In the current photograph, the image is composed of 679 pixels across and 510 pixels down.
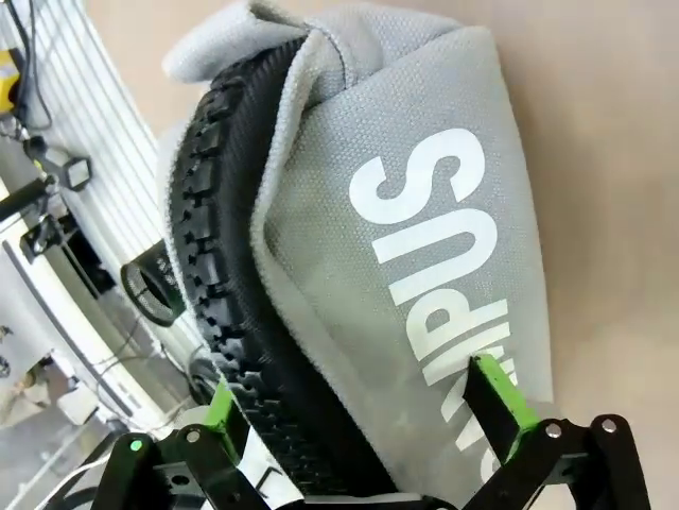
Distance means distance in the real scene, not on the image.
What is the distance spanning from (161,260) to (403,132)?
0.353 m

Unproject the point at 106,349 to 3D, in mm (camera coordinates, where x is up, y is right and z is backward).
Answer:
(-155, -417, -593)

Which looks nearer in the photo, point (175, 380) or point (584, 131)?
point (584, 131)

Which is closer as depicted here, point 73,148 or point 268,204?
point 268,204

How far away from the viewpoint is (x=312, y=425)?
78 millimetres

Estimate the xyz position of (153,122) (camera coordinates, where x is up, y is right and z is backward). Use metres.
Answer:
(0.072, -0.096, -0.174)

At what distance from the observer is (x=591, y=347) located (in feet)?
0.436

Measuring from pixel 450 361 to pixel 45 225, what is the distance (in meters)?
0.602

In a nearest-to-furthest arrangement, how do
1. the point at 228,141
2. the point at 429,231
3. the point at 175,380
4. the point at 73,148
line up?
the point at 228,141 < the point at 429,231 < the point at 73,148 < the point at 175,380

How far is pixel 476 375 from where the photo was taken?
113 millimetres

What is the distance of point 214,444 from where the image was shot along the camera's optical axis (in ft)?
0.303

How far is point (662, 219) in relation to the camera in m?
0.097

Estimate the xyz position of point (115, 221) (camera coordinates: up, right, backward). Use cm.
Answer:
(6.1, -33.5, -50.8)

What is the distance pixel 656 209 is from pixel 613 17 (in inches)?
2.49

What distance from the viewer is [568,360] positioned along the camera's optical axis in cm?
14.1

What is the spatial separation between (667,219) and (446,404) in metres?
0.098

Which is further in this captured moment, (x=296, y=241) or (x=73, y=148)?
(x=73, y=148)

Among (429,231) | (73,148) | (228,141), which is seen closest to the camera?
(228,141)

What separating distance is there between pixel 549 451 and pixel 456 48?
0.328ft

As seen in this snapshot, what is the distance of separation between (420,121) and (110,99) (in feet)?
1.476

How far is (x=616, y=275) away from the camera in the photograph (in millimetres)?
114

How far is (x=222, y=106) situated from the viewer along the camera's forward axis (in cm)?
7.2

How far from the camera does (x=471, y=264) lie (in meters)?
0.100
